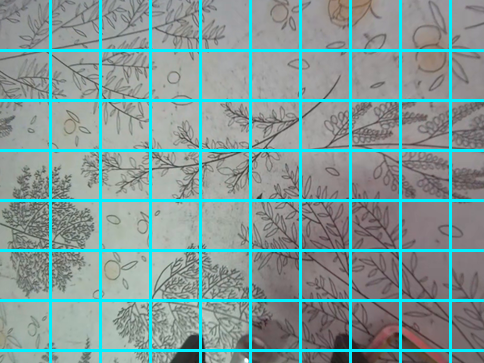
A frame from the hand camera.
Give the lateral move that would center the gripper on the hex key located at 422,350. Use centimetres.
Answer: 5.6 centimeters right.
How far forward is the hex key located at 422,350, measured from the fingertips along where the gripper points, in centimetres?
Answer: ~0.8 centimeters.
